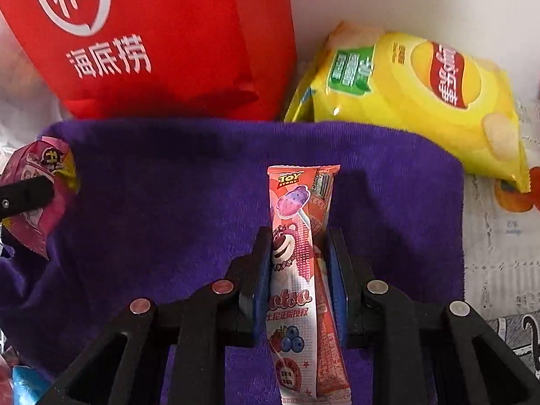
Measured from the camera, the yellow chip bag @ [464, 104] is 16 cm away.
